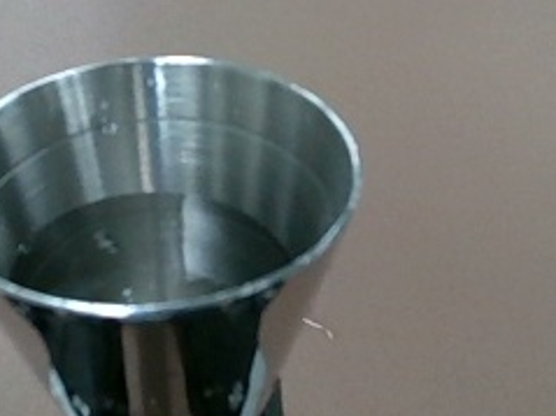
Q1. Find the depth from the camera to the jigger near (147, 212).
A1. 5.1 in

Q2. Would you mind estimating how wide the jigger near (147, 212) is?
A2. 1.7 in

